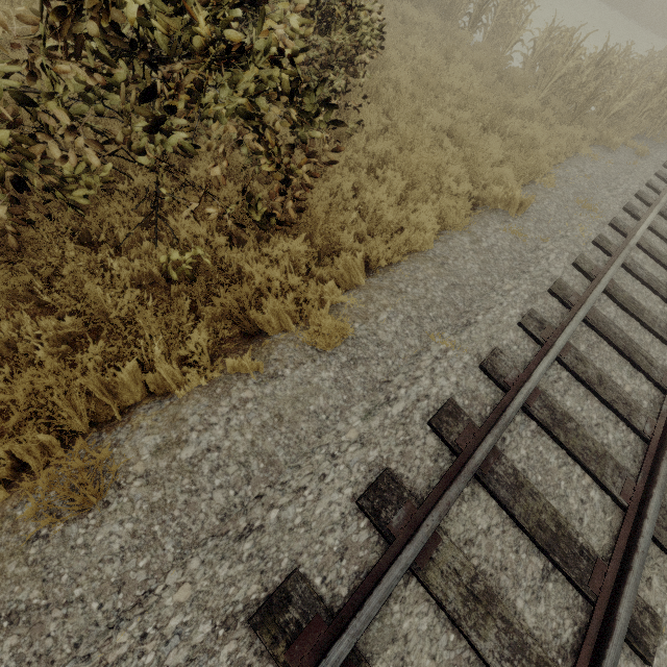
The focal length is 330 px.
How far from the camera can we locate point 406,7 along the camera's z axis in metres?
10.5

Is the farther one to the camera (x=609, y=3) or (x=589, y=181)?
(x=609, y=3)

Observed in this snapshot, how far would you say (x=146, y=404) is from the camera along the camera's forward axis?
3.09 meters

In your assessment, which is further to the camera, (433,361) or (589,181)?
(589,181)

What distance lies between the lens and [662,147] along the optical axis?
400 inches

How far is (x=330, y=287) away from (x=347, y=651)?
3176mm

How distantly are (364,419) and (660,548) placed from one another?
3182 mm

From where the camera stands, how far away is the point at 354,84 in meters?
5.29

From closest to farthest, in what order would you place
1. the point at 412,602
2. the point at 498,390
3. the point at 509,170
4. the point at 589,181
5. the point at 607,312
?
the point at 412,602
the point at 498,390
the point at 607,312
the point at 509,170
the point at 589,181

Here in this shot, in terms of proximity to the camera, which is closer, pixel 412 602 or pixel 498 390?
pixel 412 602

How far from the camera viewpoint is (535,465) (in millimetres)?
3354

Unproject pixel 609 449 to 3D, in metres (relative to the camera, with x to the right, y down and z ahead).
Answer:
(3.07, 1.29, 3.71)

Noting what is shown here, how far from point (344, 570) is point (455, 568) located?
0.90 m

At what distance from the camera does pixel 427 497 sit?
2.82 metres

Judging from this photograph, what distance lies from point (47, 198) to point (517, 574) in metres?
5.94

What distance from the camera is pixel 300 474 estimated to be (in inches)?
110

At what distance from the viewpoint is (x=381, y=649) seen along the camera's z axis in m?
2.30

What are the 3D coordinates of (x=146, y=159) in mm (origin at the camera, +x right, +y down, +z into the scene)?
(-2066, -1917, 3684)

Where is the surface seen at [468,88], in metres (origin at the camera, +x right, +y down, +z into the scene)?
(3.54, -6.43, 8.74)

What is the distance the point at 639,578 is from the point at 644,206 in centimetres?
797

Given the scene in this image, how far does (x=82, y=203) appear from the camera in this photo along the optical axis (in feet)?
11.2

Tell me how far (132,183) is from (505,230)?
5526mm

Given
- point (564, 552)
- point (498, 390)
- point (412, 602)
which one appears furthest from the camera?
point (498, 390)
